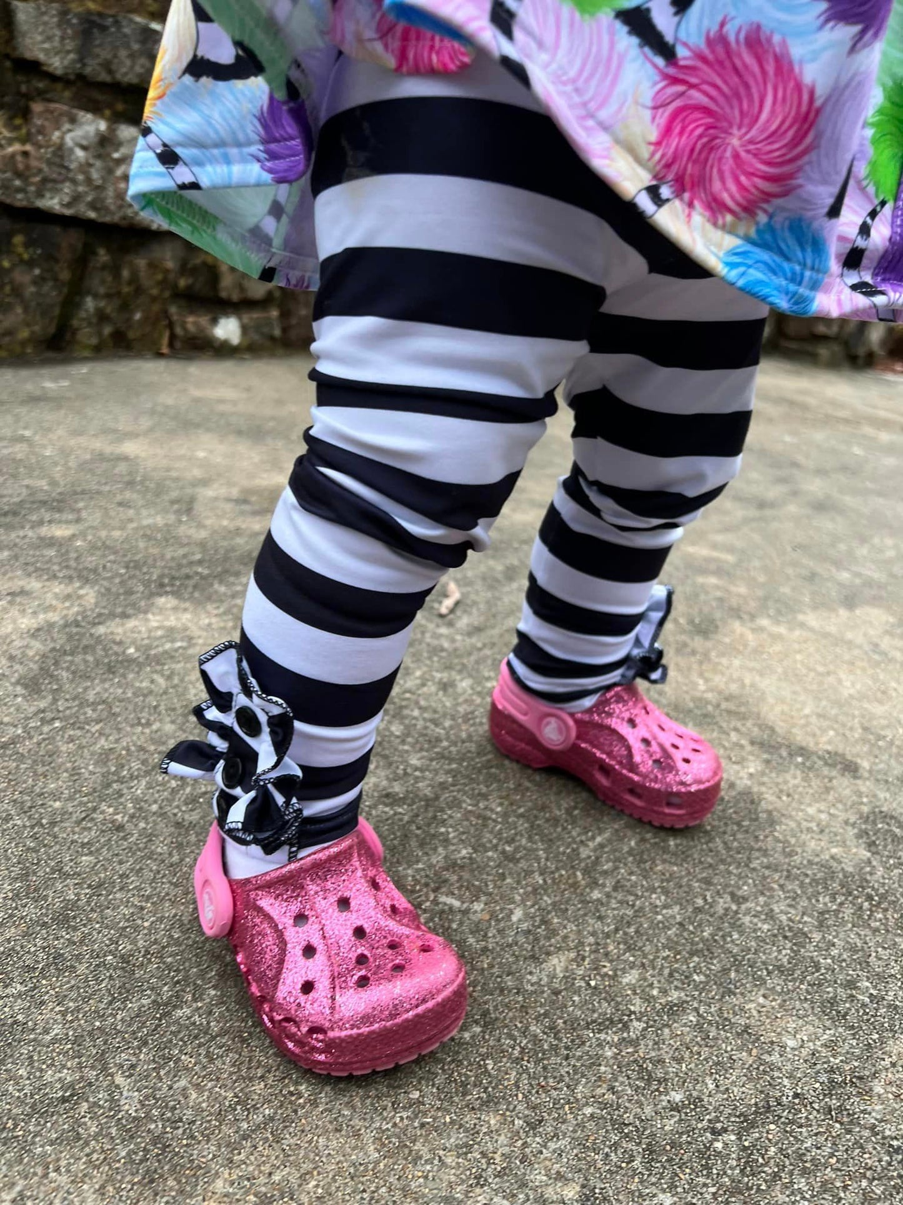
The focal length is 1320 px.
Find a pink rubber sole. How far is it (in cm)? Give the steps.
Pixel: (600, 786)
Opposite edges: (489, 733), (703, 820)
Span in the image = sqrt((703 - 489)^2 + (820 - 733)^2) = 231 px
Actual span: about 12.5 cm
Depth = focal length * actual span / span in the image = 1320 * 12.5 / 231 = 71.4 cm
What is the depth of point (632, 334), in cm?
59.8
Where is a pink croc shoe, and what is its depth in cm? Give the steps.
Pixel: (335, 957)
Opposite edges: (205, 848), (443, 1041)
Span in the image = sqrt((443 - 205)^2 + (1041 - 848)^2) = 306 px
Actual span: about 12.7 cm
Depth = focal length * actual span / span in the image = 1320 * 12.7 / 306 = 54.8 cm
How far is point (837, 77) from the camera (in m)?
0.45
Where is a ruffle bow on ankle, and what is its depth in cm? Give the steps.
Pixel: (252, 760)
Opposite edges: (199, 660), (297, 852)
Span in the image = sqrt((297 - 199)^2 + (852 - 660)^2) = 216 px
Actual span: about 8.7 cm
Depth = focal length * actual span / span in the image = 1320 * 8.7 / 216 = 53.2 cm
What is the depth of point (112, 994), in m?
0.55
